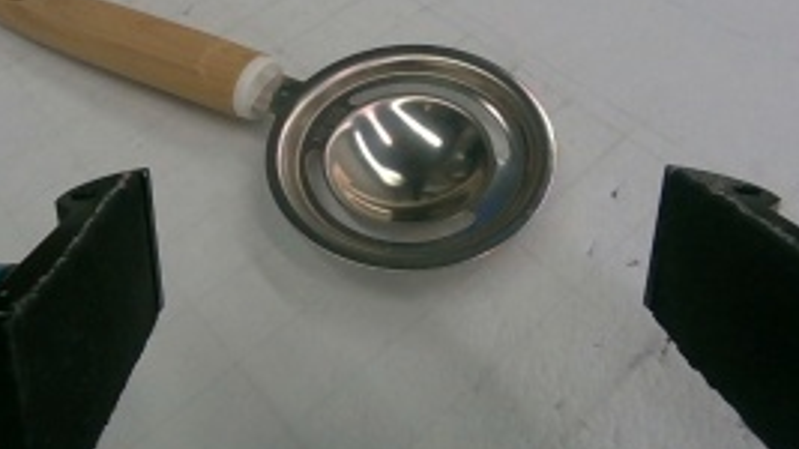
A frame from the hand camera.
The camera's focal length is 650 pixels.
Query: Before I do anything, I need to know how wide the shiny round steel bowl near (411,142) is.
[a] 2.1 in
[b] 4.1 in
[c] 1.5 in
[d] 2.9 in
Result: [d] 2.9 in
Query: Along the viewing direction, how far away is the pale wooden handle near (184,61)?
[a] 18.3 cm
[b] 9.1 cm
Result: [a] 18.3 cm
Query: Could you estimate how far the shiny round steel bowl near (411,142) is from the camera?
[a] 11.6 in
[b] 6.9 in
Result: [b] 6.9 in
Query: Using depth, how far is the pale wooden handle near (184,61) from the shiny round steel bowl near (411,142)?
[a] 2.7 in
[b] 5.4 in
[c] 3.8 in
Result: [a] 2.7 in
